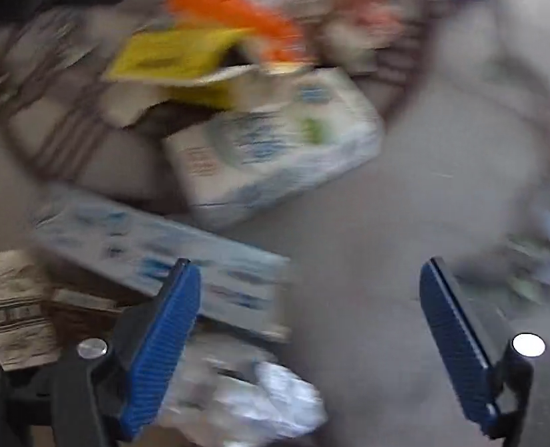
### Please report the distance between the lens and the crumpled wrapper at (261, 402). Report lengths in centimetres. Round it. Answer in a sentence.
Relative to the camera, the crumpled wrapper at (261, 402) sits at a depth of 17 cm.

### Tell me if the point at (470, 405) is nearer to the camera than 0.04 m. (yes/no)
no

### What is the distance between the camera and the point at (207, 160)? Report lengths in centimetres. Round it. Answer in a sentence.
The estimated depth of the point at (207, 160) from the camera is 21 cm.

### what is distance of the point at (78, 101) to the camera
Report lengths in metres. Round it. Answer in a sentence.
The distance between the lens and the point at (78, 101) is 0.28 m.

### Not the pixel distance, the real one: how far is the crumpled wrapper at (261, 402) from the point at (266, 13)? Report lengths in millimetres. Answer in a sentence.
As the crow flies, the crumpled wrapper at (261, 402) to the point at (266, 13) is 227 mm.

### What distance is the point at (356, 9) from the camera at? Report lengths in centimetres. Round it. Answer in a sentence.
The z-distance from the camera to the point at (356, 9) is 25 cm.

